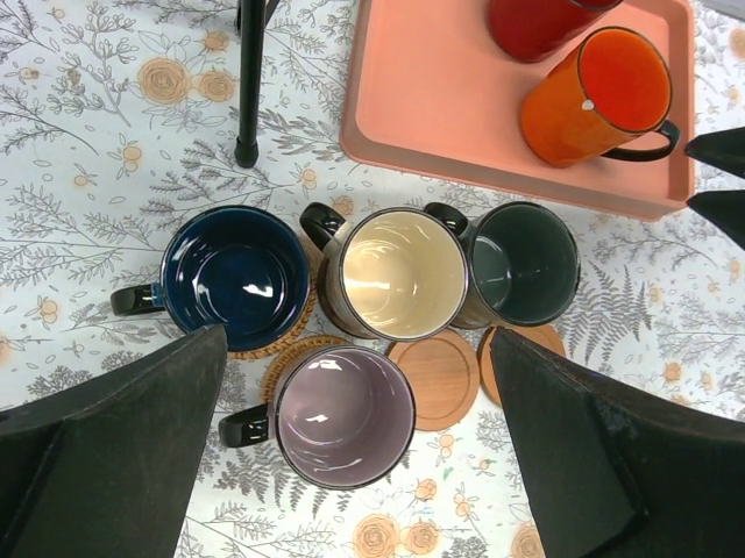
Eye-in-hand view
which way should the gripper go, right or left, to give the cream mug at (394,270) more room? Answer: Left
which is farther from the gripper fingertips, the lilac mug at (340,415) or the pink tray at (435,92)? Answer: The pink tray
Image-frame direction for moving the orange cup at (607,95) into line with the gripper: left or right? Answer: Left
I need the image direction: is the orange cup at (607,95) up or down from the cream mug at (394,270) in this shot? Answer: Up
